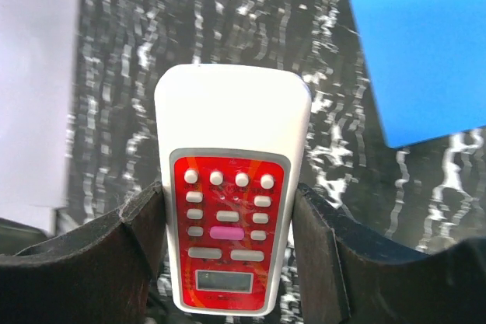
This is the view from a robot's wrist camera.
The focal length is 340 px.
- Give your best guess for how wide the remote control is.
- Approx. 5.1 centimetres.
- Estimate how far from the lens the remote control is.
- Approx. 11.2 centimetres.
